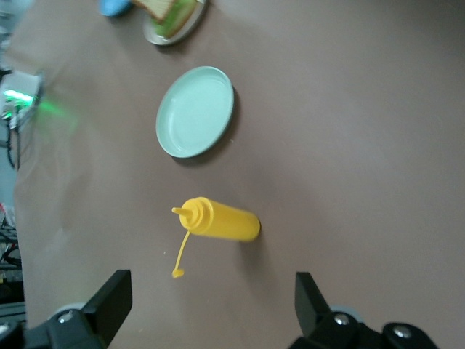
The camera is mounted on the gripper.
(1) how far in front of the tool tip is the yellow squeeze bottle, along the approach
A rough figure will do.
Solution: 18 centimetres.
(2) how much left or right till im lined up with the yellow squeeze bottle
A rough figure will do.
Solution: 2 centimetres to the left.
